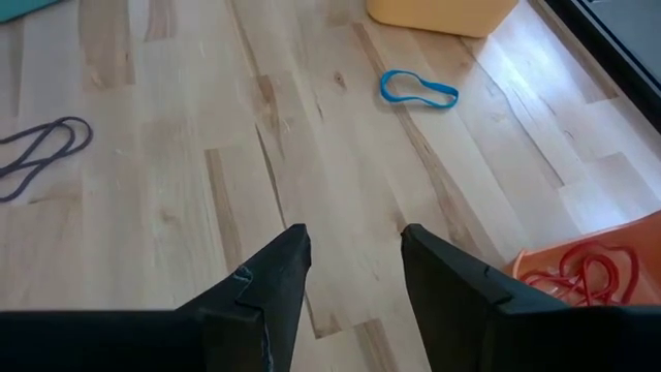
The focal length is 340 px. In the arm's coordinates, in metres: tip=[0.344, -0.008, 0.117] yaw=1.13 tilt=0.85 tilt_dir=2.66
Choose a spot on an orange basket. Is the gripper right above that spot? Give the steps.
Orange basket: pixel (609, 248)
Where the gripper would land: (335, 301)
Gap right in the image ~ 0.188 m
Gap up in the image ~ 0.035 m
Image right, in the arm's axes = (cos(yaw), sin(yaw)) = (cos(1.13), sin(1.13)) = (0.427, 0.904)
Image up, in the arm's axes = (-sin(yaw), cos(yaw)) = (-0.904, 0.427)
Move = gap right * image right + gap up * image up = 0.188 * (0.427, 0.904) + 0.035 * (-0.904, 0.427) = (0.049, 0.185) m
Target = tip + move = (0.344, -0.008) + (0.049, 0.185) = (0.393, 0.177) m
Distance to move = sqrt(0.049**2 + 0.185**2) = 0.191 m
Lined up (within 0.02 m)? 0.191 >= 0.02, so no
